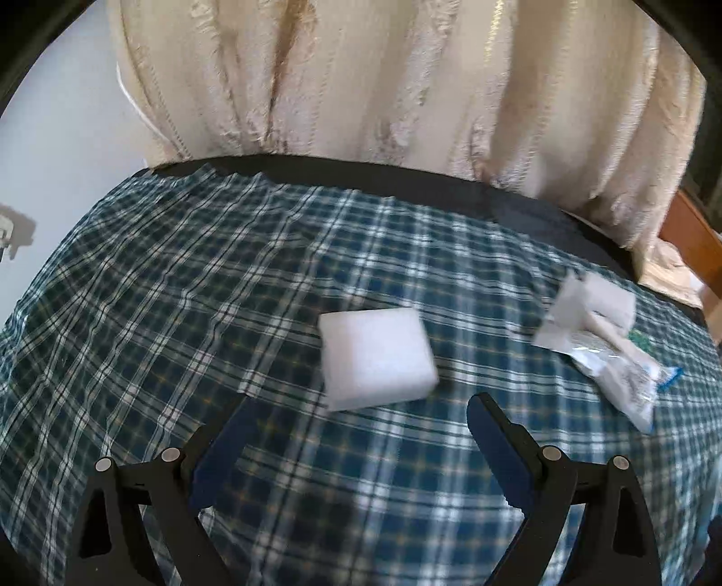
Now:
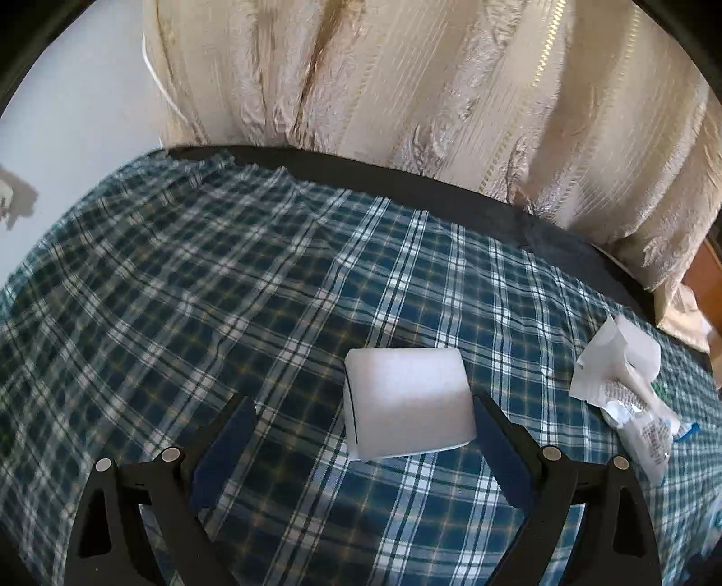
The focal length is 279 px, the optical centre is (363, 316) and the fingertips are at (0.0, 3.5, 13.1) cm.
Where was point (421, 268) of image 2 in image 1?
[387, 247]
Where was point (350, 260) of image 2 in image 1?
[323, 247]
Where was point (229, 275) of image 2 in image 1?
[219, 272]
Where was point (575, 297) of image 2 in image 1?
[543, 260]
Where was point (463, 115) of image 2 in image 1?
[418, 104]
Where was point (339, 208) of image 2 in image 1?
[311, 203]
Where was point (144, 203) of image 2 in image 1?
[138, 220]
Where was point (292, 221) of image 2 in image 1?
[270, 220]
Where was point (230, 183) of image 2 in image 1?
[213, 193]
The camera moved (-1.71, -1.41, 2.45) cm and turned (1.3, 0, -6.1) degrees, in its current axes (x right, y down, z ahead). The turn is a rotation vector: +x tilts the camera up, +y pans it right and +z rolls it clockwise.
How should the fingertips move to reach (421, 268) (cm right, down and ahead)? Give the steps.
In image 1: (387, 247)
Lens distortion: small
Without the rotation = (387, 247) rotated by (-1.3, 0, 6.1) degrees = (394, 257)
Disparity in x = 394 − 421 = -27 px
Pixels from centre = 394 − 363 = 31 px
Depth = (focal length × move right − pixels from centre × move ahead) / disparity = (279 × (-1.71) − 31 × 2.45) / (-27) = (-477.09 − 75.95) / (-27) = -553.04 / (-27) = 20.5 cm
Right of the camera ≈ 4.4 cm
Down from the camera ≈ -3.6 cm
Offset = (right, down, depth) − fingertips = (4.4, -3.6, 20.5) − (0.0, 3.5, 13.1) = (4.4, -7.1, 7.4) cm
Would closing now pinch that exact spot? no
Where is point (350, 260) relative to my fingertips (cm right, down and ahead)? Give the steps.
In image 1: (323, 247)
Lens distortion: small
Without the rotation = (323, 247) rotated by (-1.3, 0, 6.1) degrees = (330, 250)
Disparity in x = 330 − 350 = -20 px
Pixels from centre = 330 − 363 = -33 px
Depth = (focal length × move right − pixels from centre × move ahead) / disparity = (279 × (-1.71) − (-33) × 2.45) / (-20) = (-477.09 − (-80.85)) / (-20) = -396.24 / (-20) = 19.8 cm
Right of the camera = (x − centre x) × depth / focal length = (350 − 363) × 19.8 / 279 = -0.9 cm
Down from the camera = (y − centre y) × depth / focal length = (260 − 316) × 19.8 / 279 = -4.0 cm
Offset = (right, down, depth) − fingertips = (-0.9, -4.0, 19.8) − (0.0, 3.5, 13.1) = (-0.9, -7.5, 6.7) cm
Would closing now pinch that exact spot? no
